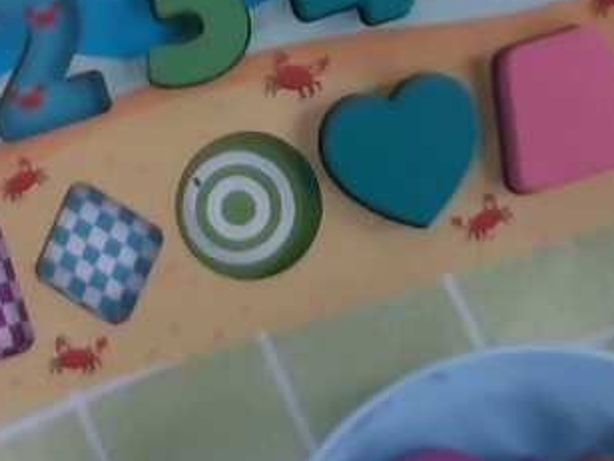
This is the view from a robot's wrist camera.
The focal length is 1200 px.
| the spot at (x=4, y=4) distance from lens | 28 centimeters |
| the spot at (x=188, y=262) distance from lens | 28 centimeters |
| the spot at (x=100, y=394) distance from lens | 28 centimeters |
